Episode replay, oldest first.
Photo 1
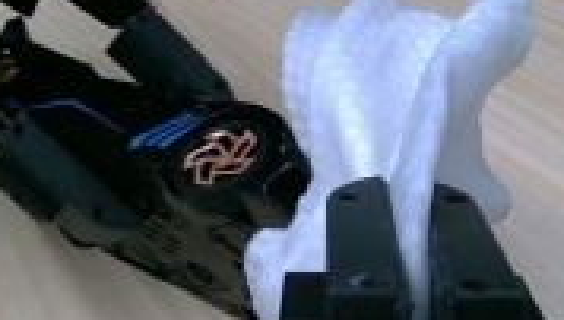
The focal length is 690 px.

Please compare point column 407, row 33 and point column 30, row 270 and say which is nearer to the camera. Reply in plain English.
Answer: For point column 407, row 33 versus point column 30, row 270, closer to the camera is point column 407, row 33.
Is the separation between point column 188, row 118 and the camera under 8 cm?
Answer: No.
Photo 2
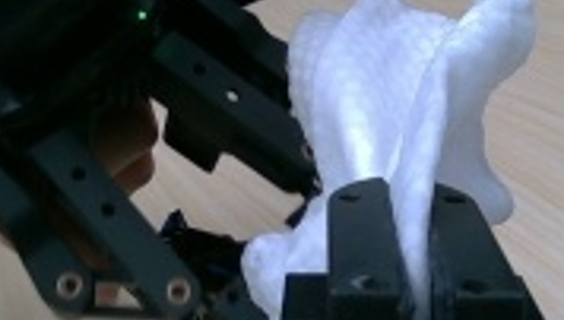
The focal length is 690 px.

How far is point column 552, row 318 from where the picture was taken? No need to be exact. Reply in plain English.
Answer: Point column 552, row 318 sits 24 cm from the camera.
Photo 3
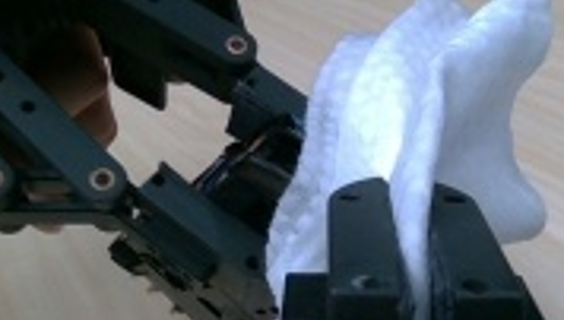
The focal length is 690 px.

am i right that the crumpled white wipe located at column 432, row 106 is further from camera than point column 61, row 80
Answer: No.
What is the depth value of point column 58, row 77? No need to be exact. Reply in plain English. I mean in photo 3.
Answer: Point column 58, row 77 lies at roughly 20 cm from the camera.
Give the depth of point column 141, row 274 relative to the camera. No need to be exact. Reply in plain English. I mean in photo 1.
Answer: In camera coordinates, point column 141, row 274 has a depth of 22 cm.
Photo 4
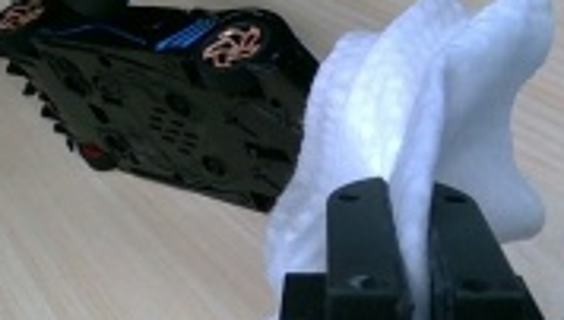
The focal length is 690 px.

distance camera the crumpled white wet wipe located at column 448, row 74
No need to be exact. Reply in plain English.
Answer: From where the picture was taken, the crumpled white wet wipe located at column 448, row 74 is about 12 cm away.
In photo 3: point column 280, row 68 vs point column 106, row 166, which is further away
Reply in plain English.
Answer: Between point column 280, row 68 and point column 106, row 166, the object deeper in the scene is point column 280, row 68.
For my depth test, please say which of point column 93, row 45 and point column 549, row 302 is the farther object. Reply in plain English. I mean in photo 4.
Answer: Depth comparison of point column 93, row 45 and point column 549, row 302: the farther is point column 93, row 45.
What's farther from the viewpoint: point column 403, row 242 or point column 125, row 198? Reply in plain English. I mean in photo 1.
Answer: Between point column 403, row 242 and point column 125, row 198, the object deeper in the scene is point column 125, row 198.
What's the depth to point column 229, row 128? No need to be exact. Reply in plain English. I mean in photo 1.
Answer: The image puts point column 229, row 128 at a depth of 16 cm.
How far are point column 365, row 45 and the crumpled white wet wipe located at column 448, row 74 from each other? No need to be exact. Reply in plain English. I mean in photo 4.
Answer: As the crow flies, point column 365, row 45 to the crumpled white wet wipe located at column 448, row 74 is 3 cm.
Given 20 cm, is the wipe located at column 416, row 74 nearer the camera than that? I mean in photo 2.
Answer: Yes.
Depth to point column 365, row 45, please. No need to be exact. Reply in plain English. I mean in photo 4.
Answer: Measured from the camera, point column 365, row 45 is 14 cm away.
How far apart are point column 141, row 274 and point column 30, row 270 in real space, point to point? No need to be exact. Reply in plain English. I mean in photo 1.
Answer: The real-world distance between point column 141, row 274 and point column 30, row 270 is approximately 4 cm.
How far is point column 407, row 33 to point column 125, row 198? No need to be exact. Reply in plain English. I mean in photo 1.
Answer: Taking depth into account, point column 407, row 33 and point column 125, row 198 are 8 cm apart.
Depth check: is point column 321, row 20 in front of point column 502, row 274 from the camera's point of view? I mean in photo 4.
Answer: No.
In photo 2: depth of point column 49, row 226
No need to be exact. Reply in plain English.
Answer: The distance from the camera to point column 49, row 226 is 15 cm.
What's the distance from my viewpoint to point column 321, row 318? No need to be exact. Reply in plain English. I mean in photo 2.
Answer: Point column 321, row 318 has a depth from the camera of 8 cm.
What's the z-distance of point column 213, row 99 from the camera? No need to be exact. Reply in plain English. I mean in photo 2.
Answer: Point column 213, row 99 appears at a camera distance of 17 cm.
